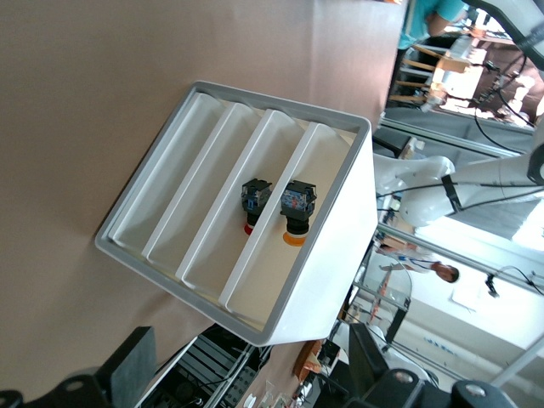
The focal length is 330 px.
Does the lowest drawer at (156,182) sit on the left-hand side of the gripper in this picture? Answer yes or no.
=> Yes
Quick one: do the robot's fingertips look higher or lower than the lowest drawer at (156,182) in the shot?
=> Lower
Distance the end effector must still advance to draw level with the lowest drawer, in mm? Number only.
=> 330
